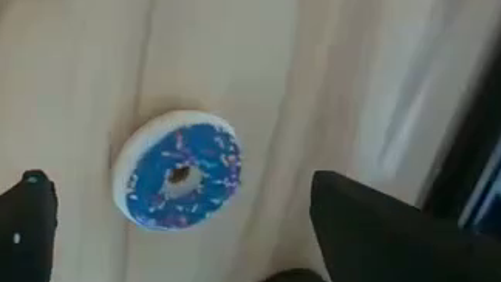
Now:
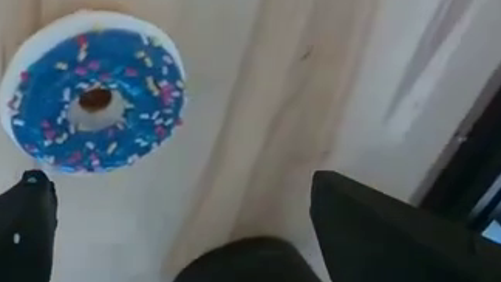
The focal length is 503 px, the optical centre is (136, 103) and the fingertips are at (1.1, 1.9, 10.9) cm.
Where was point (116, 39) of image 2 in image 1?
[200, 130]
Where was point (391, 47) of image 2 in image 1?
[379, 107]
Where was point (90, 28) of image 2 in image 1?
[181, 124]
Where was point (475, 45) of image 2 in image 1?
[438, 96]
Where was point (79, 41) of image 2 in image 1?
[176, 134]
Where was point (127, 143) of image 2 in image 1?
[204, 203]
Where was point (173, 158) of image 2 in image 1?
[231, 211]
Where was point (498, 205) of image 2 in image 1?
[475, 218]
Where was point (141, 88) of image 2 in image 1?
[218, 162]
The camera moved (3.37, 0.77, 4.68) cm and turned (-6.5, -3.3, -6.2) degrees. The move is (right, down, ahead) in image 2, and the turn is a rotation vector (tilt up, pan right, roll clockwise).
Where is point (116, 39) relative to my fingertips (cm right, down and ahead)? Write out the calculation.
In image 1: (200, 130)
Lens distortion: small
With the camera's turn undone = (200, 130) rotated by (6.5, 3.3, 6.2) degrees = (229, 81)
Parallax in x = 229 - 116 = 113 px
Pixels from centre = 229 - 136 = 93 px
Depth = (focal length * move right - pixels from centre * move ahead) / parallax = (503 * 3.37 - 93 * 4.68) / 113 = (1695.11 - 435.24) / 113 = 1259.87 / 113 = 11.1 cm
Right of the camera = (x - centre x) * depth / focal length = (116 - 136) * 11.1 / 503 = -0.4 cm
Down from the camera = (y - centre y) * depth / focal length = (39 - 103) * 11.1 / 503 = -1.4 cm
Offset = (right, down, depth) - fingertips = (-0.4, -1.4, 11.1) - (1.1, 1.9, 10.9) = (-1.5, -3.3, 0.2) cm
Would the fingertips close on that exact spot? no
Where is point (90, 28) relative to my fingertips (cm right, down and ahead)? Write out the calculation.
In image 1: (181, 124)
Lens distortion: small
With the camera's turn undone = (181, 124) rotated by (6.5, 3.3, 6.2) degrees = (211, 73)
Parallax in x = 211 - 90 = 121 px
Pixels from centre = 211 - 136 = 75 px
Depth = (focal length * move right - pixels from centre * move ahead) / parallax = (503 * 3.37 - 75 * 4.68) / 121 = (1695.11 - 351) / 121 = 1344.11 / 121 = 11.1 cm
Right of the camera = (x - centre x) * depth / focal length = (90 - 136) * 11.1 / 503 = -1.0 cm
Down from the camera = (y - centre y) * depth / focal length = (28 - 103) * 11.1 / 503 = -1.7 cm
Offset = (right, down, depth) - fingertips = (-1.0, -1.7, 11.1) - (1.1, 1.9, 10.9) = (-2.1, -3.6, 0.2) cm
Would the fingertips close on that exact spot? no
